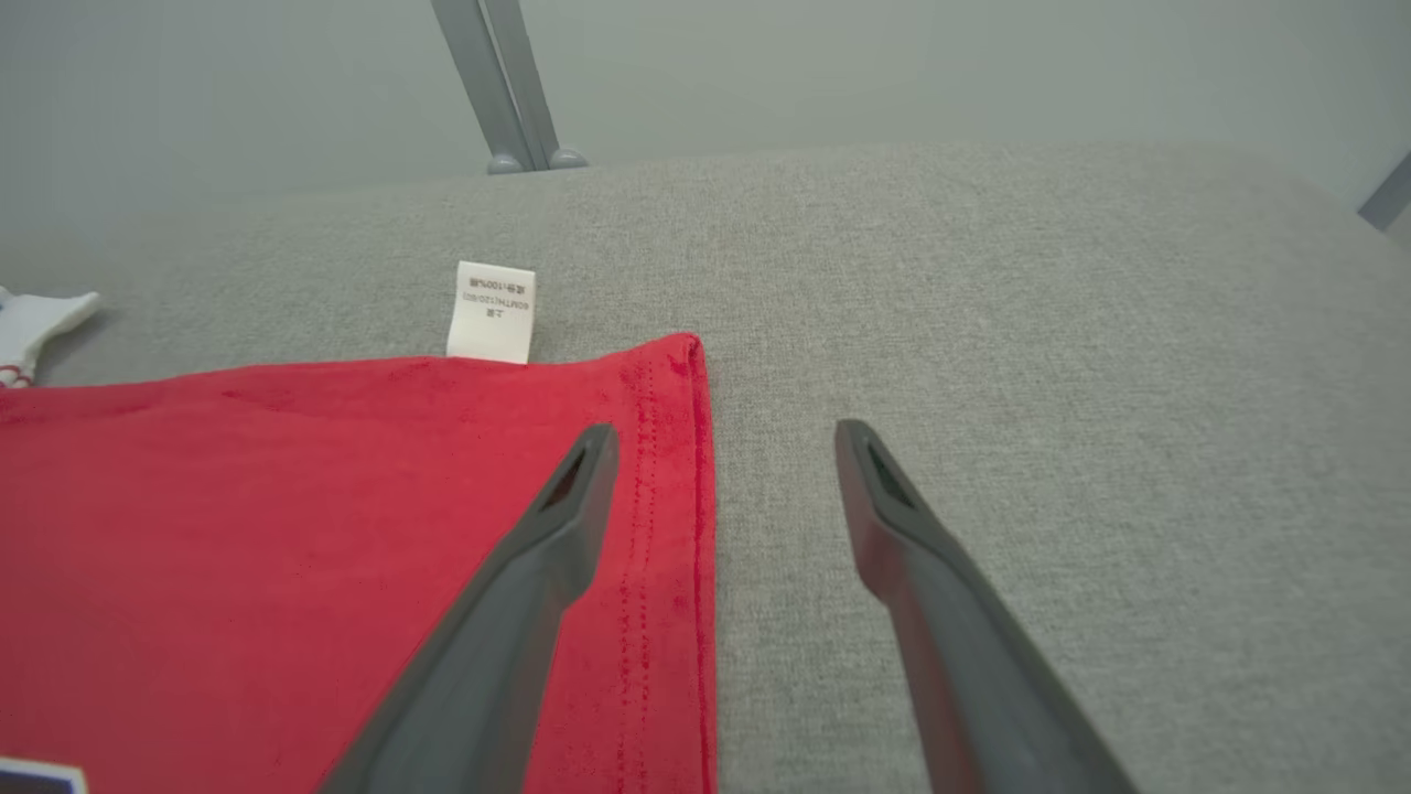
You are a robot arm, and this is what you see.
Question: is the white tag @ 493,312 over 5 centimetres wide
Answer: No.

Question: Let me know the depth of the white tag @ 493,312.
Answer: About 7.2 inches from the camera.

